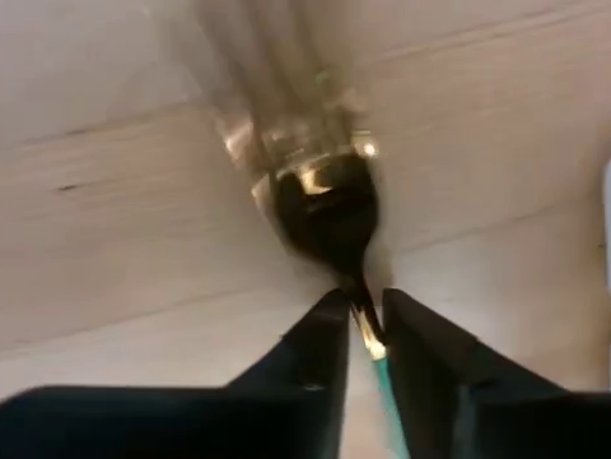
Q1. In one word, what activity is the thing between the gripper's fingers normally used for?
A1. Eating

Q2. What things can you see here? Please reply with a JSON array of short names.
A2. ["fork", "black gripper fingers", "light wooden surface", "white object at the right edge"]

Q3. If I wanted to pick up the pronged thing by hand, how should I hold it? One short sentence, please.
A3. Hold it by the handle and keep your fingers away from the prongs.

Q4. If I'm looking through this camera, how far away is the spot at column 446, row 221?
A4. The camera's distance to the spot at column 446, row 221 comes out to 0.097 metres.

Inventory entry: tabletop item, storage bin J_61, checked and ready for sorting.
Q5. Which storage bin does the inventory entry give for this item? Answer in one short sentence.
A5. The entry gives storage bin J_61.

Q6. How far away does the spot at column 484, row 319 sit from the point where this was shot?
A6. The camera is separated from the spot at column 484, row 319 by 0.112 metres.

